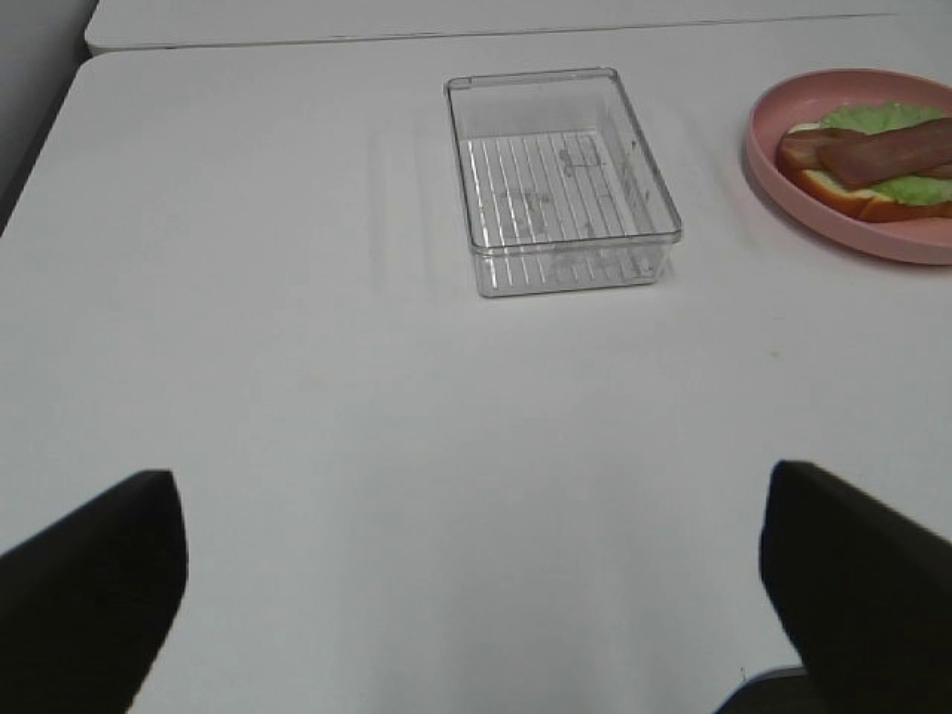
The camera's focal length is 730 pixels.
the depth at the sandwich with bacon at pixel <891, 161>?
about 51.9 cm
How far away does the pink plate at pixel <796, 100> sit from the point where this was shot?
about 59.5 cm
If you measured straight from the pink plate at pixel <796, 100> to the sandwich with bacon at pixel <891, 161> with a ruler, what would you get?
about 10.6 cm
